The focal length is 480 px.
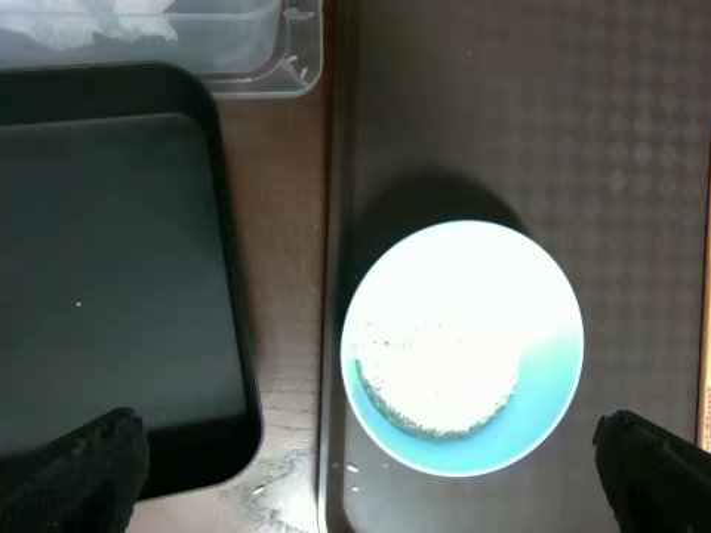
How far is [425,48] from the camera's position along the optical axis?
0.267m

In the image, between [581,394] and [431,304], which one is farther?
[581,394]

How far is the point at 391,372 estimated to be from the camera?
253mm

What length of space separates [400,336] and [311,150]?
0.110 metres

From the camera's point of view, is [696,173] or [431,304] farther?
[696,173]

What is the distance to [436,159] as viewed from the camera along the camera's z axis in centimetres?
26.9

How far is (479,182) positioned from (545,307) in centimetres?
8.0

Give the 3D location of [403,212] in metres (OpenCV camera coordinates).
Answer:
(0.027, -0.030, 0.266)

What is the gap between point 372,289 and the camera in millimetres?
247

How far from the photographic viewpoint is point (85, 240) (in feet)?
0.785

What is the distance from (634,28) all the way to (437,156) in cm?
15.4

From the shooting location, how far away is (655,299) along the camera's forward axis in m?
0.293

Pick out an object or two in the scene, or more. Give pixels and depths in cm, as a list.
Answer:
- shallow black tray (57, 253): 23.7 cm

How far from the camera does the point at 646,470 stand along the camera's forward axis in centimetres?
7.9

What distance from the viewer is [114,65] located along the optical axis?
0.204m

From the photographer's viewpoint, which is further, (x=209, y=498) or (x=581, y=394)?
(x=581, y=394)

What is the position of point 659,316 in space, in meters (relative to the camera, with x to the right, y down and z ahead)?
(0.191, 0.031, 0.294)

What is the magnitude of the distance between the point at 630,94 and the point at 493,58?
9.2 centimetres
